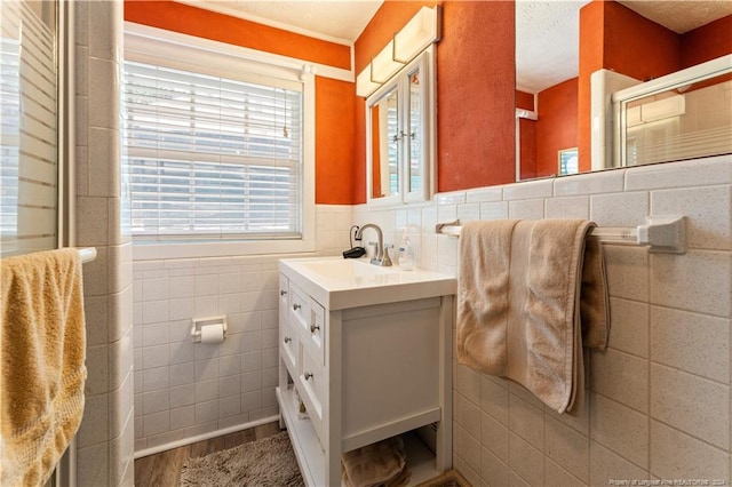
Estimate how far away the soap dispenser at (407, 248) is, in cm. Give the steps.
Edges: (405, 227), (406, 270)
Actual size ≈ 20.8 cm
Apparent size = √((406 - 405)² + (270 - 227)²) = 43 px
Focal length ≈ 300 px
Distance = focal length · actual size / apparent size = 300 · 20.8 / 43 = 145.1 cm
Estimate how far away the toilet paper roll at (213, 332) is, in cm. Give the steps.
Edges: (200, 332), (224, 332)
Actual size ≈ 13.5 cm
Apparent size = 224 - 200 = 24 px
Distance = focal length · actual size / apparent size = 300 · 13.5 / 24 = 168.8 cm
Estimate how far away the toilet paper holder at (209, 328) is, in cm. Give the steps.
Edges: (190, 329), (226, 329)
Actual size ≈ 20.2 cm
Apparent size = 226 - 190 = 36 px
Distance = focal length · actual size / apparent size = 300 · 20.2 / 36 = 168.3 cm
